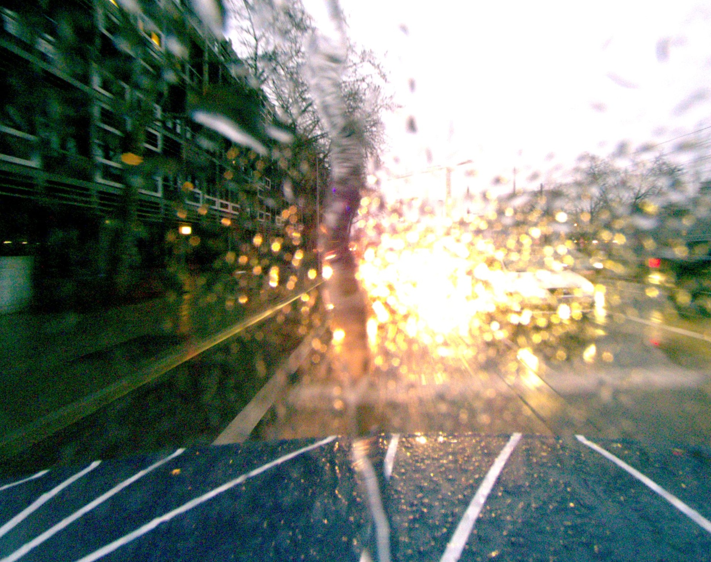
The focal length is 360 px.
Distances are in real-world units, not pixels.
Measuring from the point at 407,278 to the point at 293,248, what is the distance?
170 ft

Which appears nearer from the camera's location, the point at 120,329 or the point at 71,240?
the point at 120,329

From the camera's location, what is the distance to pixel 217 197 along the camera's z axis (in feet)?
94.5

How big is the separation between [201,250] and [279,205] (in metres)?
18.9

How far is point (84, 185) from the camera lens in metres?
16.1

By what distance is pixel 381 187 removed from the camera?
59832mm

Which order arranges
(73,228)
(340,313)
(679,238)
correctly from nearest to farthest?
(340,313) < (73,228) < (679,238)

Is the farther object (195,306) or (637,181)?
(637,181)

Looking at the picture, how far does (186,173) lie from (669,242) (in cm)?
6162

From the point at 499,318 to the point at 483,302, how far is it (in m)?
1.22

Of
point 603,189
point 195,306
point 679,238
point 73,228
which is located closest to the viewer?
point 195,306

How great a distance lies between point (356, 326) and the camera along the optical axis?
7.24 metres

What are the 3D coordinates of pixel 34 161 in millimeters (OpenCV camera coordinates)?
(-11146, -4266, 13857)

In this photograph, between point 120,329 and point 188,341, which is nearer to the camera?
point 188,341

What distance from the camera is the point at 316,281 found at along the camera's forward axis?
18.8m

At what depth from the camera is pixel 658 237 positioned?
162 ft

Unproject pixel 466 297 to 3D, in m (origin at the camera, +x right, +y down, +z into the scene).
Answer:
(3.56, 0.50, 10.95)

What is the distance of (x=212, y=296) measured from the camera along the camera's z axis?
1336 cm

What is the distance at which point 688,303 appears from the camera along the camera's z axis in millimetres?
7647

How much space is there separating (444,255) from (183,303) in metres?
15.0

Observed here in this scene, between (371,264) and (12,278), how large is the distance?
8.64m

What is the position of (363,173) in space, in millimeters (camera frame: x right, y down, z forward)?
(994, -9947, 32627)

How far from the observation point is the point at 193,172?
27.4 metres
